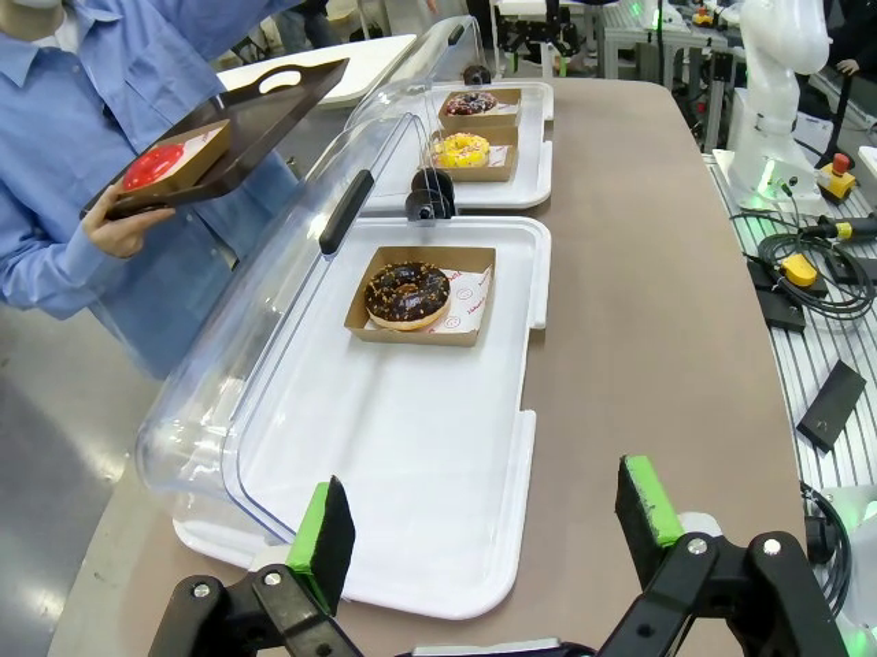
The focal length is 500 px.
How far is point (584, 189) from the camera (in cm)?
66.6
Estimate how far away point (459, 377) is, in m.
0.475
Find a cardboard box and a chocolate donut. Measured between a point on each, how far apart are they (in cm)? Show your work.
Cardboard box: at (467, 259), depth ≈ 56.3 cm
Chocolate donut: at (409, 293), depth ≈ 52.5 cm
Offset across the image ≈ 7.8 cm
Depth offset = 56.3 − 52.5 = 3.8 cm
Distance = √(offset across the image² + depth offset²) = √(7.8² + 3.8²) = 8.7 cm
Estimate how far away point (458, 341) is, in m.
0.492
